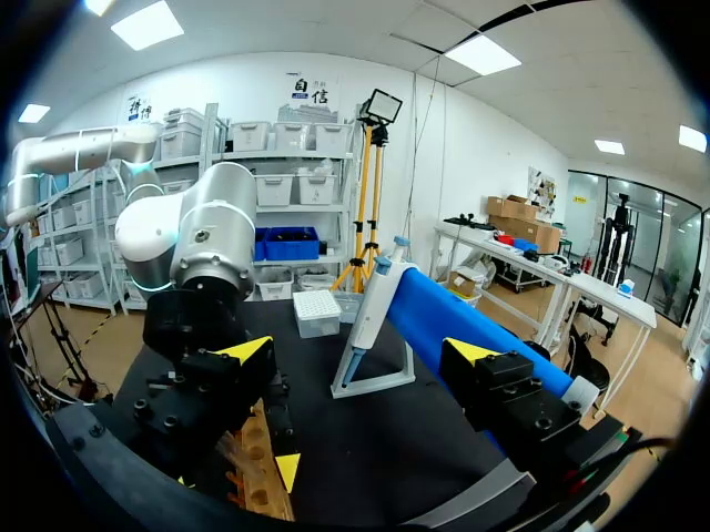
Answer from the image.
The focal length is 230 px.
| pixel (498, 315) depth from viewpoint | 2.1m |
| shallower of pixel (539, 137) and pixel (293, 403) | Pixel (293, 403) |
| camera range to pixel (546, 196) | 3.3m |
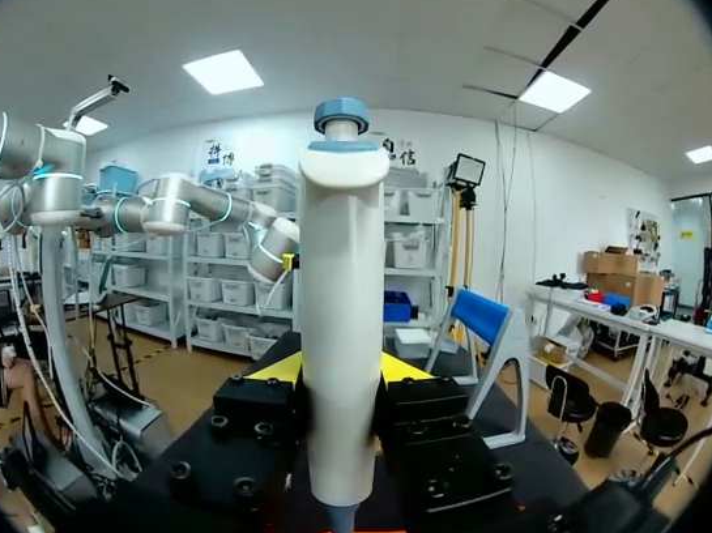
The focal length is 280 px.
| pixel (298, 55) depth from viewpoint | 1.7m |
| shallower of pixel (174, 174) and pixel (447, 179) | Pixel (174, 174) |
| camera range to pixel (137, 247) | 2.5m |
